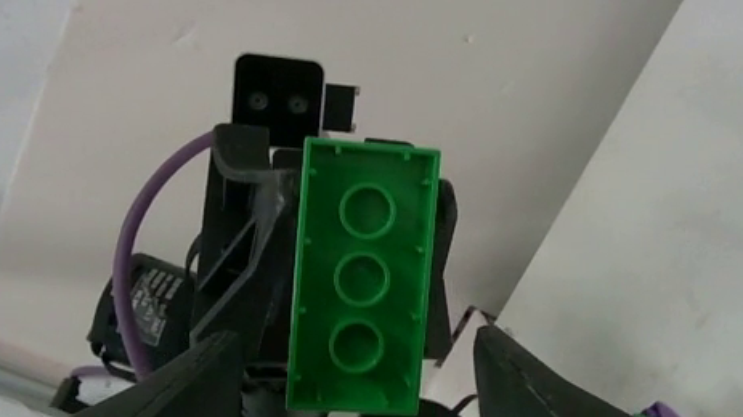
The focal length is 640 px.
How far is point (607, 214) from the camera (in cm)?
58.8
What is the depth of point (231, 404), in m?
0.135
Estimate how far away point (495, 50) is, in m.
0.691
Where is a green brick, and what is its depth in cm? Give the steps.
Pixel: (361, 278)
Endpoints: (351, 411), (373, 141)
Span in pixels = √((373 - 351)² + (411 - 141)²) = 271 px
Actual span ≈ 6.2 cm
Depth = focal length · actual span / span in pixels = 640 · 6.2 / 271 = 14.6 cm
